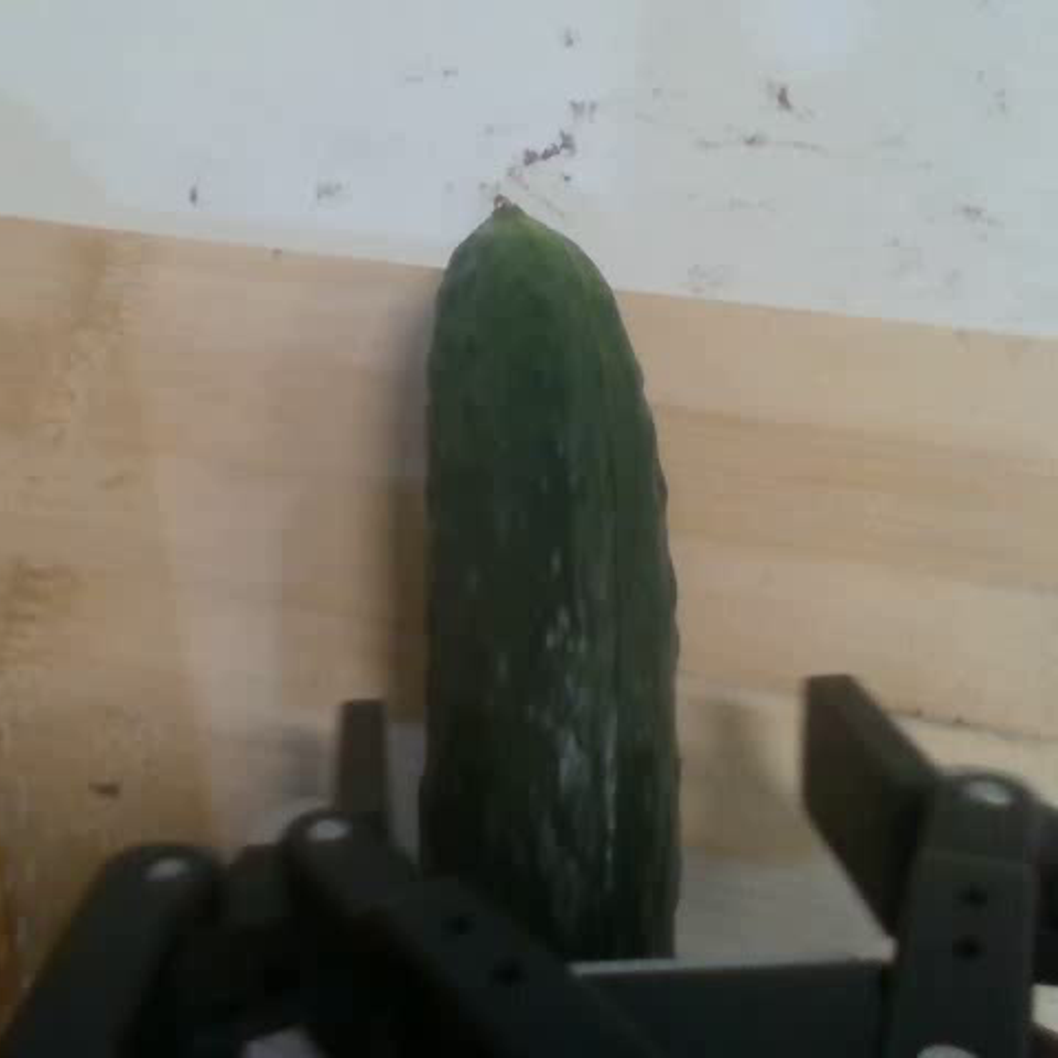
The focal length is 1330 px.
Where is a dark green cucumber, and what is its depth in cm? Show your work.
Location: (552, 781)
Opposite edges: (428, 581), (673, 581)
Size in pixels = 673 - 428 = 245 px
Physical size ≈ 3.7 cm
Distance = focal length · physical size / size in pixels = 1330 · 3.7 / 245 = 20.1 cm
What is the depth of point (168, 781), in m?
0.23
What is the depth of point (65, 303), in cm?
27.0
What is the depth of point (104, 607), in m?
0.25
